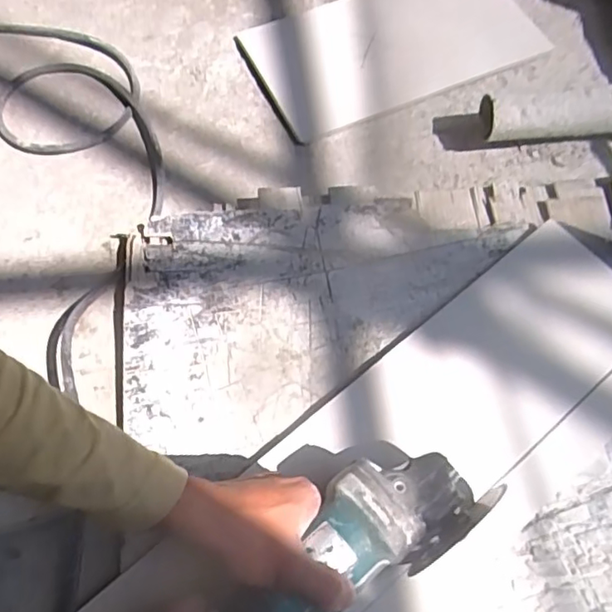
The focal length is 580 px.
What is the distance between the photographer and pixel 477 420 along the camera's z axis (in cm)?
52.0

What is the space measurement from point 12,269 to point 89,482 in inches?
12.98

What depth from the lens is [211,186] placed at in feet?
2.07

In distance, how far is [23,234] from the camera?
23.02 inches

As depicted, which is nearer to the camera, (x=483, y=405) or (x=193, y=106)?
(x=483, y=405)

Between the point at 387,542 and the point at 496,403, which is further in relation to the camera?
the point at 496,403

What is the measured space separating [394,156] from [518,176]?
14.1 cm

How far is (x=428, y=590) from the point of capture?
0.47 meters

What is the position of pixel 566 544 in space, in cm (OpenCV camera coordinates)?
(21.6, 19.8, 48.9)

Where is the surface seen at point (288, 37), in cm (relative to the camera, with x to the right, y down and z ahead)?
(-2.3, -33.9, 74.0)

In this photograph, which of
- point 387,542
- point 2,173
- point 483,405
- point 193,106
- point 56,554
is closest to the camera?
point 387,542

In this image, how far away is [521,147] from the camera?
2.219 feet

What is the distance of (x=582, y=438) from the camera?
521mm

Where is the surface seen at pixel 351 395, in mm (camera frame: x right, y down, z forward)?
(40, 80, 515)

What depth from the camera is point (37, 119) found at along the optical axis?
645mm

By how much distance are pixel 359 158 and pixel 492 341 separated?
10.20 inches

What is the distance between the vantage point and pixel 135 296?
53.4cm

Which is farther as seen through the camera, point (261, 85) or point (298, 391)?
point (261, 85)

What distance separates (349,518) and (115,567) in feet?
0.67

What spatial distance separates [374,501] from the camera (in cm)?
40.7

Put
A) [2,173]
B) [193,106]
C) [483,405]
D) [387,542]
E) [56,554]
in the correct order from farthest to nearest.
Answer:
[193,106] > [2,173] > [483,405] > [56,554] > [387,542]

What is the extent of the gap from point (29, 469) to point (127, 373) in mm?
197

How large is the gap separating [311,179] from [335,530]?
38.6cm
